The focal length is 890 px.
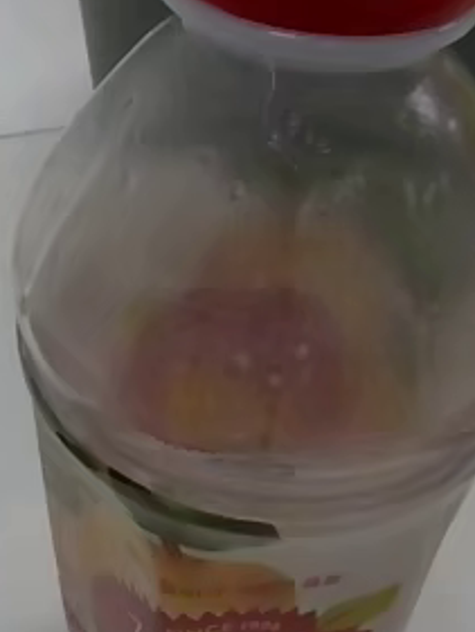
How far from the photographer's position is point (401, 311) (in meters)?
0.091

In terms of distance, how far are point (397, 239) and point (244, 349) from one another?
1.9 centimetres

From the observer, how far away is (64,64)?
413 mm

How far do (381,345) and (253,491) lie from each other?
0.072 ft

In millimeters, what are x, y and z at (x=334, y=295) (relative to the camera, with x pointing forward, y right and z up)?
(89, 10, 2)

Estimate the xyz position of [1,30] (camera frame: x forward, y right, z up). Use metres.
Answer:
(0.431, -0.116, 0.140)

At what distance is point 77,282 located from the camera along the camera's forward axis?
0.322ft

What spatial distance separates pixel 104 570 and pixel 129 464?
3.0 centimetres

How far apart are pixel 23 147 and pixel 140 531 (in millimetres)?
286

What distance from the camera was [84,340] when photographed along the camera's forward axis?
0.098 m

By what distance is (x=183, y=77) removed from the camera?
0.288ft

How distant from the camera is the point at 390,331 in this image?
0.092 m

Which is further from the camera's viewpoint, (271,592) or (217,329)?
(271,592)

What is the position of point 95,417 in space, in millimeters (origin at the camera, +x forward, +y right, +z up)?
(100, -16, -11)

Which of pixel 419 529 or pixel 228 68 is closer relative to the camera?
pixel 228 68

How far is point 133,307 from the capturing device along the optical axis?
0.308 feet

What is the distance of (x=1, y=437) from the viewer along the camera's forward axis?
0.881ft

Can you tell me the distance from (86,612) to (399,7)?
0.106 metres

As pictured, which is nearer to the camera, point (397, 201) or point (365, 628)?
point (397, 201)

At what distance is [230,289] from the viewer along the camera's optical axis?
9.0 centimetres
